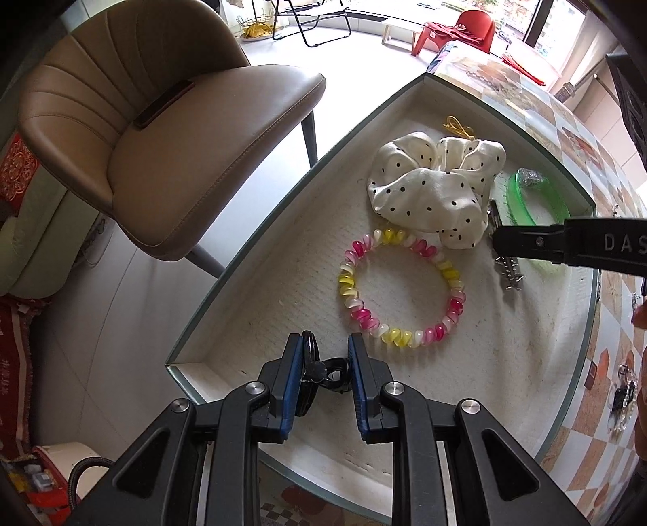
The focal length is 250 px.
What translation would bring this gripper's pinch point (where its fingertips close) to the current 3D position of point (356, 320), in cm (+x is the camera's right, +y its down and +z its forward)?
(1.6, -1.1, 0.1)

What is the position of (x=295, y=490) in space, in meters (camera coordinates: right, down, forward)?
(-0.018, 0.127, 0.107)

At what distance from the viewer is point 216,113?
0.355 meters

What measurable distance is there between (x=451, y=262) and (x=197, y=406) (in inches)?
5.75

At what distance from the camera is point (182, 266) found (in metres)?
0.755

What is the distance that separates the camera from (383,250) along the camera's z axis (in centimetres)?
14.2

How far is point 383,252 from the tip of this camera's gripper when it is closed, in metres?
0.060

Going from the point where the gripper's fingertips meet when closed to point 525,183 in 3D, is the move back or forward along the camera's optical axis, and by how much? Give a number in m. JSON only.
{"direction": "forward", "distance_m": 0.022}

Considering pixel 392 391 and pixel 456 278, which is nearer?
pixel 392 391

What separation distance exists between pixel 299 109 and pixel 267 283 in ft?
1.303

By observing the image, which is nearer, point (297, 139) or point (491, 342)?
point (491, 342)

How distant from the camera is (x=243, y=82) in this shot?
38.5 centimetres

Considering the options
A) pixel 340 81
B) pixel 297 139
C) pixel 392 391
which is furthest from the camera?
pixel 340 81

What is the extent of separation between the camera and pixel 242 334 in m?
0.132

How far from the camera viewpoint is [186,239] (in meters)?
0.322

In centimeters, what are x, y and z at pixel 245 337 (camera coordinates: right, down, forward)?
(-4.5, 3.4, 13.2)

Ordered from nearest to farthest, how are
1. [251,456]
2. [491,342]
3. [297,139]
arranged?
[251,456], [491,342], [297,139]

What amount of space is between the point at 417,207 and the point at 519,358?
0.121m

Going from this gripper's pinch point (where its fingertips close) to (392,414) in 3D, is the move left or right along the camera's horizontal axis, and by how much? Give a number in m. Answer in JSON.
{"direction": "right", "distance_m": 0.022}

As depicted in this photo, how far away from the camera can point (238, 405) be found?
69 mm

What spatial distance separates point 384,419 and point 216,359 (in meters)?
0.100

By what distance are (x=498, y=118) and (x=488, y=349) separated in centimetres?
19.2

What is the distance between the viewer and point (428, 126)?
17.2cm

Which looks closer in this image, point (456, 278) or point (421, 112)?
point (456, 278)

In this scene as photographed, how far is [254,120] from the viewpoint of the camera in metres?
0.347

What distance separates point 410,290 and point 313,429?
0.311ft

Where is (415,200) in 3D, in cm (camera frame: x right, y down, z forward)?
(4.8, -4.1, 12.3)
